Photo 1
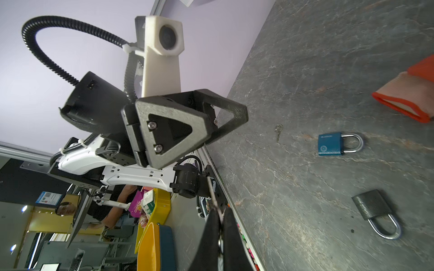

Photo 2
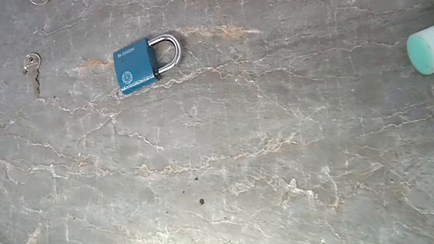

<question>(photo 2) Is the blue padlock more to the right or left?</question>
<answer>Left.</answer>
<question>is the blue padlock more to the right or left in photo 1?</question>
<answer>Right.</answer>
